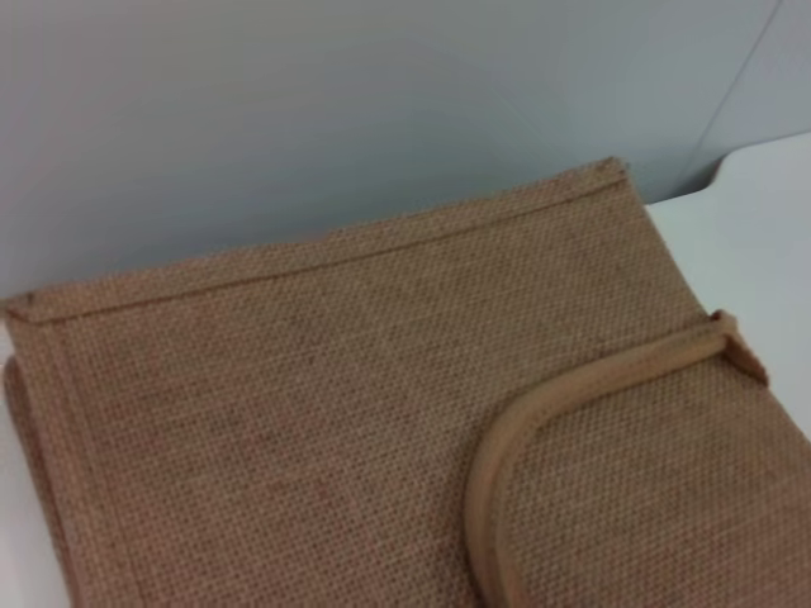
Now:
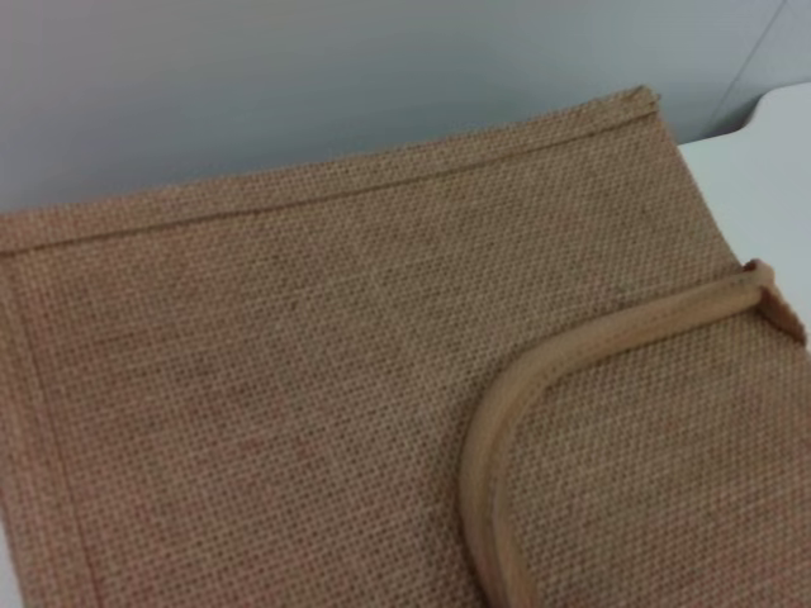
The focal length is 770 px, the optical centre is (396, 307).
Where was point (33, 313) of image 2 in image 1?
[83, 373]
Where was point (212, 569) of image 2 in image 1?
[249, 598]
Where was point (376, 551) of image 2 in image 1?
[393, 580]
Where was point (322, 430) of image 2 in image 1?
[341, 472]
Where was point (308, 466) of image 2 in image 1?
[329, 505]
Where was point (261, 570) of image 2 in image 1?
[292, 599]
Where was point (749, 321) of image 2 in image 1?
[716, 365]
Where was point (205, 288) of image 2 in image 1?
[233, 346]
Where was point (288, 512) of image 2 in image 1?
[313, 546]
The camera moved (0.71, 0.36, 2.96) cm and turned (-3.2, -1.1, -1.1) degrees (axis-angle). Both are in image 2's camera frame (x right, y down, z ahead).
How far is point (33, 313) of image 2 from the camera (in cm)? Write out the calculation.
In image 1: (83, 373)
Lens distortion: small
Without the rotation = (83, 373) rotated by (3.2, 1.1, 1.1) degrees = (100, 324)
Shift in x = 100 - 33 = 67 px
Pixels from centre = 100 - 396 = -296 px
Depth = (focal length * move right - pixels from centre * move ahead) / shift = (770 * 0.71 - (-296) * 2.96) / 67 = (546.7 - (-876.16)) / 67 = 1422.86 / 67 = 21.2 cm
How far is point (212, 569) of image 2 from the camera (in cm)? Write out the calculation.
In image 1: (249, 598)
Lens distortion: small
Without the rotation = (249, 598) rotated by (3.2, 1.1, 1.1) degrees = (262, 546)
Shift in x = 262 - 212 = 50 px
Pixels from centre = 262 - 396 = -134 px
Depth = (focal length * move right - pixels from centre * move ahead) / shift = (770 * 0.71 - (-134) * 2.96) / 50 = (546.7 - (-396.64)) / 50 = 943.34 / 50 = 18.9 cm
